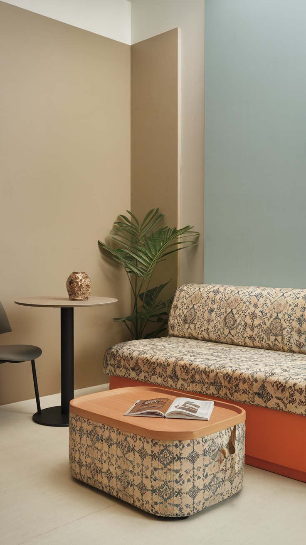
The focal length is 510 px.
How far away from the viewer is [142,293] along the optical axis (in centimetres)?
426

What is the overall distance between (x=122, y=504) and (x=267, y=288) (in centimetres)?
181

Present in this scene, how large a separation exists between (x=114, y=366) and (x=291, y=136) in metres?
1.97

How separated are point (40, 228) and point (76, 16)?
1.78m

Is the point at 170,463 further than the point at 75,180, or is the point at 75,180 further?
the point at 75,180

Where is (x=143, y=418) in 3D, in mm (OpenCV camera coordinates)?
(-41, 641, 2211)

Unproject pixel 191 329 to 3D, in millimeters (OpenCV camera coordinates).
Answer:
(286, 420, 3715)

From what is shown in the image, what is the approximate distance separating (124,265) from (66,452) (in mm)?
1827

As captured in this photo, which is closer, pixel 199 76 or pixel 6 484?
pixel 6 484

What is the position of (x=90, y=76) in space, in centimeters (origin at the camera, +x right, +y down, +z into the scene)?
(-52, -163, 421)

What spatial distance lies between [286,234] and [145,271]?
4.29 ft

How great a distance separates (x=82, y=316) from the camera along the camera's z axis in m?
4.18

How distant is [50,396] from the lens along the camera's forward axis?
3.94m

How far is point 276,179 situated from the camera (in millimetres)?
3486

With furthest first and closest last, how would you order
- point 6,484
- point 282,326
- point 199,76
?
point 199,76, point 282,326, point 6,484

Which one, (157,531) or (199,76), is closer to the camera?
(157,531)

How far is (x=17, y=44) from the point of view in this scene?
3721mm

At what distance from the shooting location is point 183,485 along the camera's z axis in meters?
2.01

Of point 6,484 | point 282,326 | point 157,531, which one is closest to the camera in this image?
point 157,531

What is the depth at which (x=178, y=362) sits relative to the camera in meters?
3.02

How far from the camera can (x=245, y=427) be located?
270cm

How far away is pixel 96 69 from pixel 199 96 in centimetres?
93

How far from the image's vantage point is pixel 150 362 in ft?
10.4
